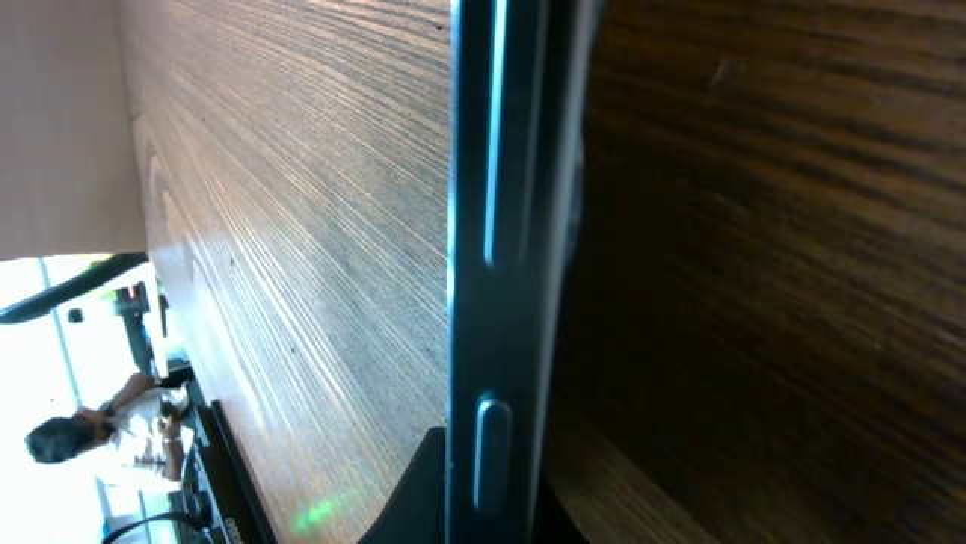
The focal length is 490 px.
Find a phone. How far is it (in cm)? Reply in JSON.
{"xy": [521, 40], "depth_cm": 4.6}
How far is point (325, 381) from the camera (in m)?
0.215
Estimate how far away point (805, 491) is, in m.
0.069
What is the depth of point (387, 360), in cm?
16.4
